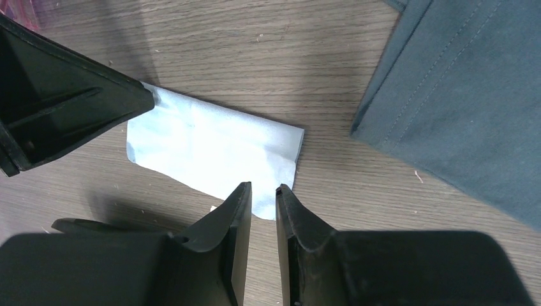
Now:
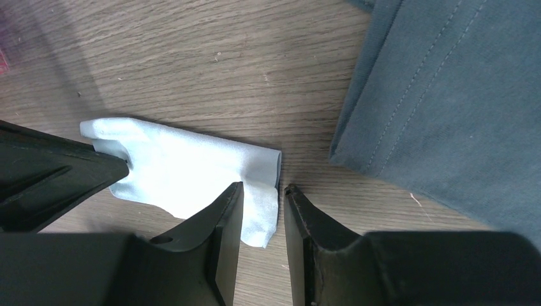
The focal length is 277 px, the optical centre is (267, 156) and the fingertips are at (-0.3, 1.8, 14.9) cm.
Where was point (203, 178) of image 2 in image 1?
[224, 151]
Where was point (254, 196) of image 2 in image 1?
[272, 170]
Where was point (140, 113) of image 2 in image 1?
[171, 84]
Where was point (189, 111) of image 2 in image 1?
[222, 86]
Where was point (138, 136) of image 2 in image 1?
[169, 109]
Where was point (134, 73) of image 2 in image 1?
[174, 47]
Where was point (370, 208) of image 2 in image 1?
[378, 184]
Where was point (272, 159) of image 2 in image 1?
[295, 136]
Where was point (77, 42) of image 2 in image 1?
[120, 12]
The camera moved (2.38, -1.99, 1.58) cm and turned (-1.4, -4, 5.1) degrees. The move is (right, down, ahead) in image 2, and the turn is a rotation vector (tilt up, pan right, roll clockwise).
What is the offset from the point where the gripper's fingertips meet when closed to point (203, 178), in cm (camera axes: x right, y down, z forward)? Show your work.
Match in image 1: (224, 151)
Lens distortion: small
Corrected for the turn = (224, 151) rotated by (1.4, 4, -5.1) degrees = (243, 147)
Parallax in x = 243 − 203 = 40 px
Pixels from centre = 243 − 267 = -24 px
Depth = (focal length × move right − pixels from centre × move ahead) ÷ parallax = (277 × 2.38 − (-24) × 1.58) ÷ 40 = (659.26 − (-37.92)) ÷ 40 = 697.18 ÷ 40 = 17.4 cm
Right of the camera = (x − centre x) × depth ÷ focal length = (203 − 267) × 17.4 ÷ 277 = -4.0 cm
Down from the camera = (y − centre y) × depth ÷ focal length = (178 − 156) × 17.4 ÷ 277 = 1.4 cm
Offset = (right, down, depth) − fingertips = (-4.0, 1.4, 17.4) − (-0.3, 1.8, 14.9) = (-3.7, -0.4, 2.5) cm
Is that point where the fingertips would close? no
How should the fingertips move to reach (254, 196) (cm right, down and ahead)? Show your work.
Match in image 1: (272, 170)
Lens distortion: small
Corrected for the turn = (272, 170) rotated by (1.4, 4, -5.1) degrees = (292, 162)
Parallax in x = 292 − 254 = 38 px
Pixels from centre = 292 − 267 = 25 px
Depth = (focal length × move right − pixels from centre × move ahead) ÷ parallax = (277 × 2.38 − 25 × 1.58) ÷ 38 = (659.26 − 39.5) ÷ 38 = 619.76 ÷ 38 = 16.3 cm
Right of the camera = (x − centre x) × depth ÷ focal length = (254 − 267) × 16.3 ÷ 277 = -0.8 cm
Down from the camera = (y − centre y) × depth ÷ focal length = (196 − 156) × 16.3 ÷ 277 = 2.4 cm
Offset = (right, down, depth) − fingertips = (-0.8, 2.4, 16.3) − (-0.3, 1.8, 14.9) = (-0.5, 0.6, 1.4) cm
Is that point where the fingertips would close? maybe
